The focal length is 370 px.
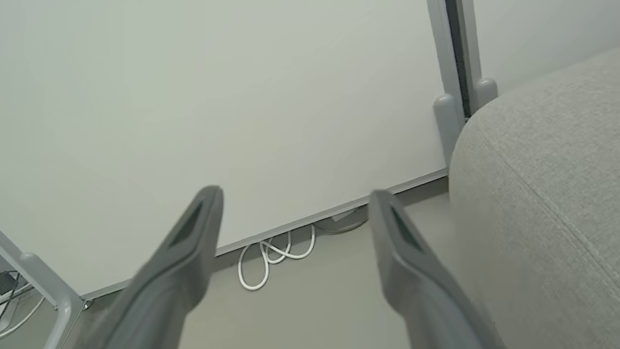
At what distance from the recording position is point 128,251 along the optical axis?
81.1 centimetres

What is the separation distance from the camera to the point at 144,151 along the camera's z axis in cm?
69.2

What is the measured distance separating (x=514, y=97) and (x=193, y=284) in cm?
43.0

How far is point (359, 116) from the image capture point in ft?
2.28

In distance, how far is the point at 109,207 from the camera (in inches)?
29.44

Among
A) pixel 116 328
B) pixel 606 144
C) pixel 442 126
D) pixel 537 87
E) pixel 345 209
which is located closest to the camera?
pixel 116 328

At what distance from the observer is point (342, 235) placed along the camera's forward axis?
0.85 m

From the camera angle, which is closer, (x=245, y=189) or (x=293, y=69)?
(x=293, y=69)

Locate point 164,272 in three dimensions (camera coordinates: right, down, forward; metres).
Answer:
(-0.030, 0.020, 0.074)

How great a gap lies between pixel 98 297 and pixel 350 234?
69.9 centimetres

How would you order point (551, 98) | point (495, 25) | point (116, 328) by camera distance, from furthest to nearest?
1. point (495, 25)
2. point (551, 98)
3. point (116, 328)

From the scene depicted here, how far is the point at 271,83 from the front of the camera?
2.124ft

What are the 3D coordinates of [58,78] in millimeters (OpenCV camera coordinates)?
(-426, -163, 608)

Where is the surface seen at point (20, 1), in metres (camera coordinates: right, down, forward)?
(-0.446, -0.266, 0.544)

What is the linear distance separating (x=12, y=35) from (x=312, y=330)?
70.5 cm

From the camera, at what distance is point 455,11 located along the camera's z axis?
2.024ft

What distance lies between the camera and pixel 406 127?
0.72 meters

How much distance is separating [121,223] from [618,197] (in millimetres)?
807

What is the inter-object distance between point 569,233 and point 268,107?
512 millimetres

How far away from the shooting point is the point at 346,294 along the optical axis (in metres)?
0.70

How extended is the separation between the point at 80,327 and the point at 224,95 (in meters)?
0.70

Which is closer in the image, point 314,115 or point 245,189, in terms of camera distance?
point 314,115

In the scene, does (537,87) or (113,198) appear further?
(113,198)
